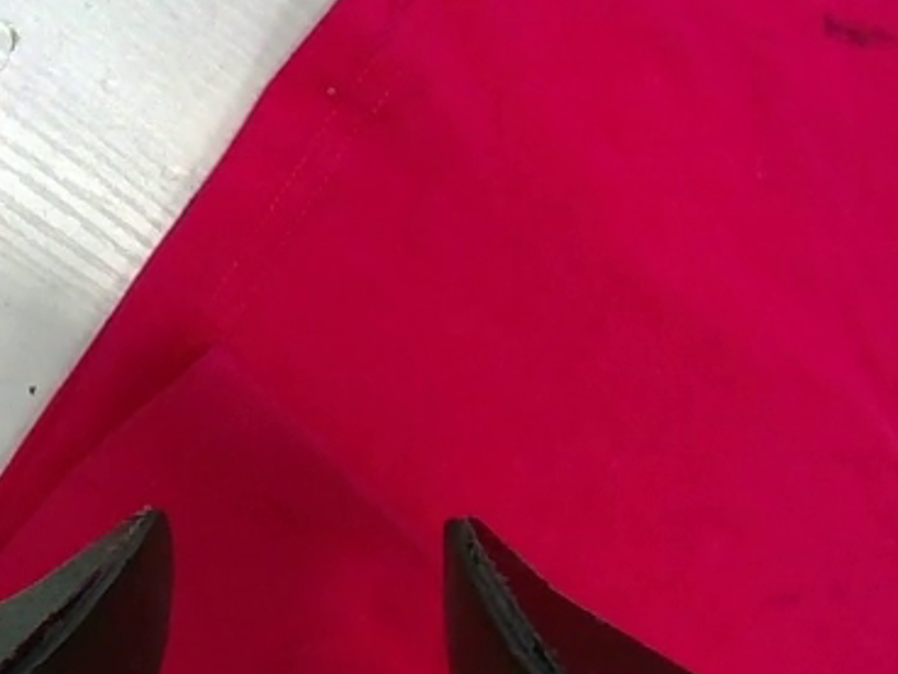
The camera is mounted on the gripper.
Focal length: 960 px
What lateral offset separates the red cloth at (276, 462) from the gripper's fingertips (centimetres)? 1.0 centimetres to the left
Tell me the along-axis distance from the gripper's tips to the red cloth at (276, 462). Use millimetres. 47 millimetres
